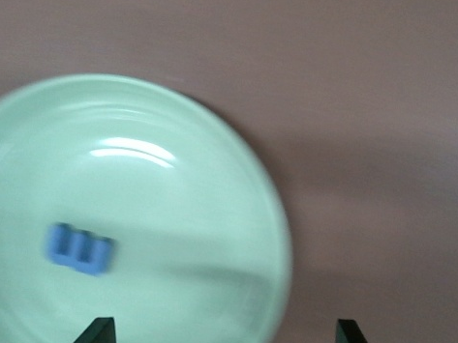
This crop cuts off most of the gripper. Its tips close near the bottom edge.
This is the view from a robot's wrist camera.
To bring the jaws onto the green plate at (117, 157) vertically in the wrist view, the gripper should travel 8.1 centimeters up.
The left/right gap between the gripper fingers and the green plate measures 6.6 centimeters left.
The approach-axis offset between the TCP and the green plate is 6.0 centimeters.
